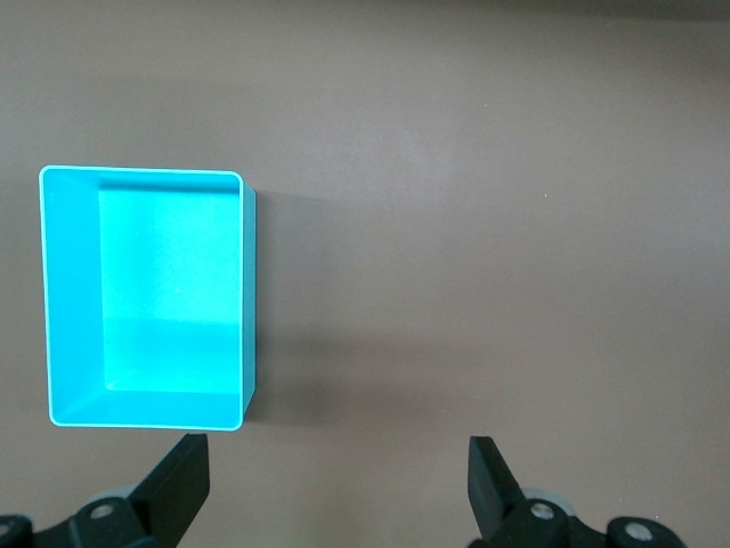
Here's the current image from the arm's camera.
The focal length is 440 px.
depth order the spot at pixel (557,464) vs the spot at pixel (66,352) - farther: the spot at pixel (557,464)
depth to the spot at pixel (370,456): 668mm
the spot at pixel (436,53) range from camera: 604mm
